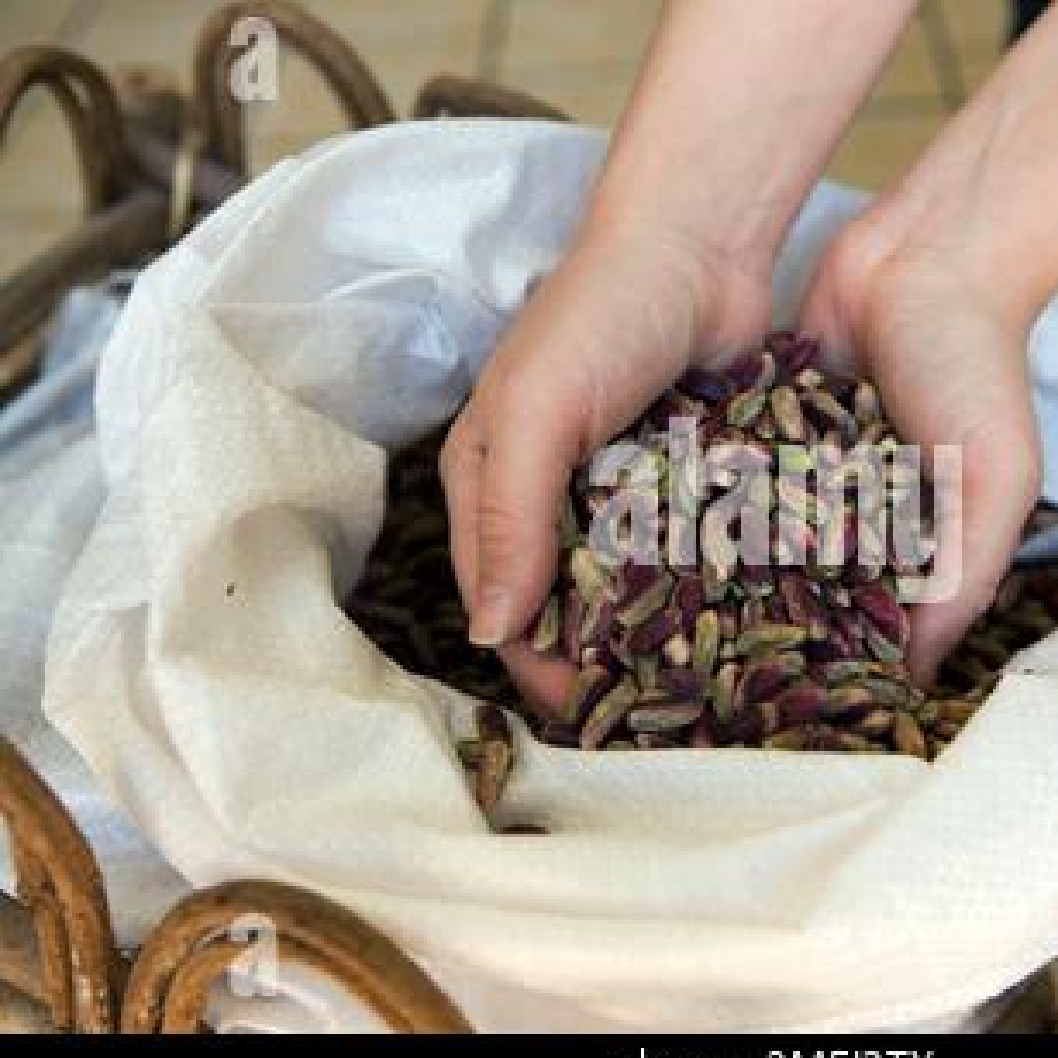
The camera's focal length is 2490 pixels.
What's the depth to the wicker basket handle located at (294, 942), in mm?
832 mm
which is deeper the spot at (852, 411) or the white fabric sack located at (728, 835)
the spot at (852, 411)
Estimate how far from the lens the spot at (177, 415) is. I need it in mm.
988 mm
Camera-to-spot at (191, 701) range, in mm?
916 mm
Camera-to-spot at (1004, 280) range, in mm?
1116 mm
How far is the white fabric sack located at (728, 835) located from the wicker basket handle located at (294, 942), in mm?
169 mm
